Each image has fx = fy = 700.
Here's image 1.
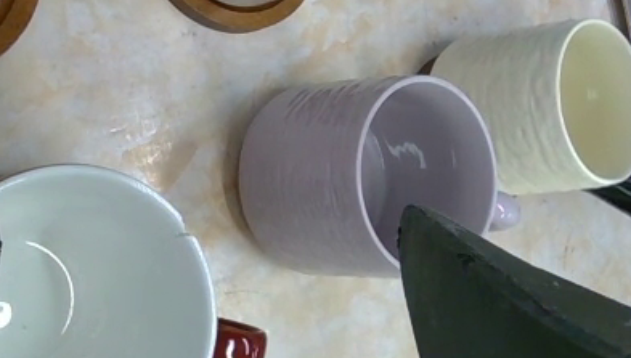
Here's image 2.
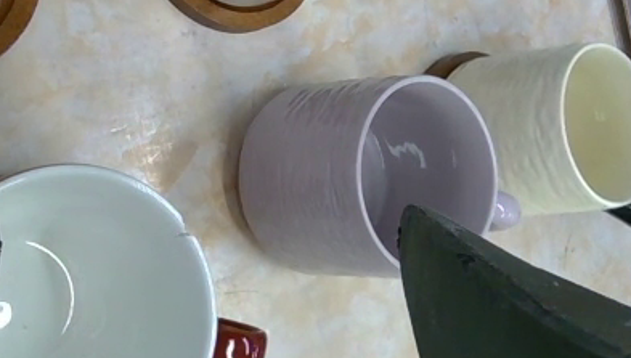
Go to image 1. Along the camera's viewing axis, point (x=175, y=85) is 34.8cm out.
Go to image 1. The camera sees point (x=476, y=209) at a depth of 35.0cm.
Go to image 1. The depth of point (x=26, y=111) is 30.0cm.
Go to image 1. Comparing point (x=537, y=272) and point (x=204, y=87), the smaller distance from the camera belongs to point (x=537, y=272).
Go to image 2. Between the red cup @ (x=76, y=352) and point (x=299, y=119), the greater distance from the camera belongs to point (x=299, y=119).
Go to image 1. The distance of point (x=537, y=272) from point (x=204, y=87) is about 26.9cm.
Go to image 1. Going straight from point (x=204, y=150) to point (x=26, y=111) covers 9.5cm.
